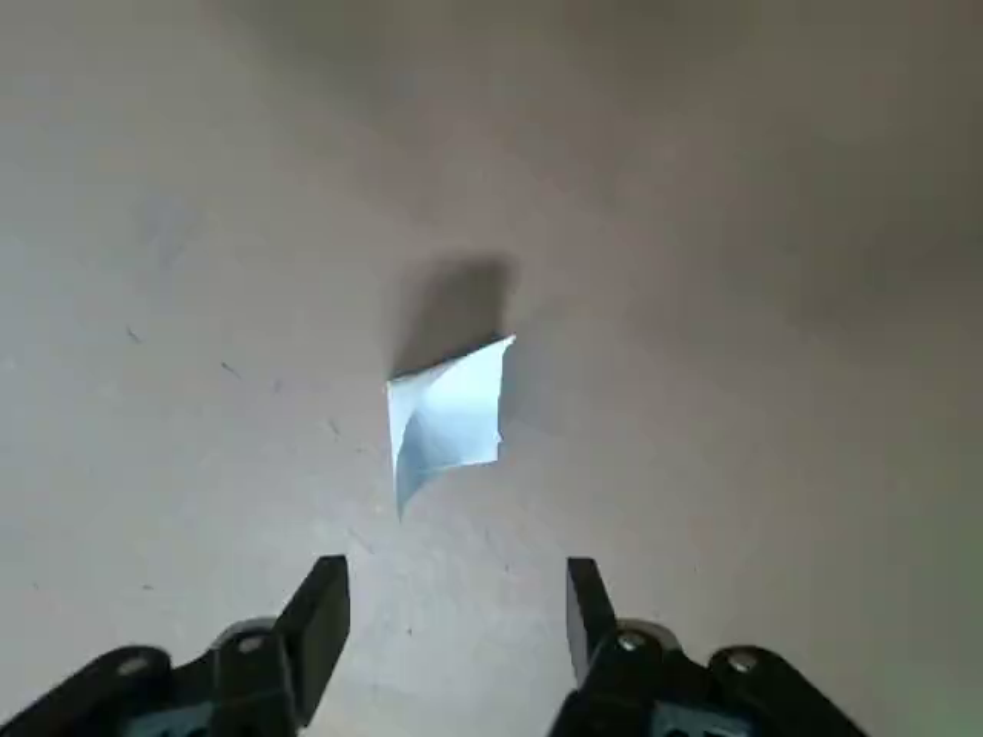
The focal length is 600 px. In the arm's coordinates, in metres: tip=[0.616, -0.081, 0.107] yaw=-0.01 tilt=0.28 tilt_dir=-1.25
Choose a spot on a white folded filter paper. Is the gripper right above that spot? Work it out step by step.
White folded filter paper: pixel (450, 416)
Spot straight below the gripper: (451, 425)
Gap right in the picture: about 0.000 m
Gap up in the picture: about 0.005 m
Picture right, in the arm's axes = (cos(yaw), sin(yaw)) = (cos(-0.01), sin(-0.01)) = (1.000, -0.010)
Picture up, in the arm's axes = (-sin(yaw), cos(yaw)) = (0.010, 1.000)
Move = gap right * picture right + gap up * picture up = 0.000 * (1.000, -0.010) + 0.005 * (0.010, 1.000) = (0.000, 0.005) m
Target = tip + move = (0.616, -0.081) + (0.000, 0.005) = (0.616, -0.076) m
Length of the move = sqrt(0.000^2 + 0.005^2) = 0.005 m
Lined up (within 0.02 m)? 0.005 < 0.02, so yes
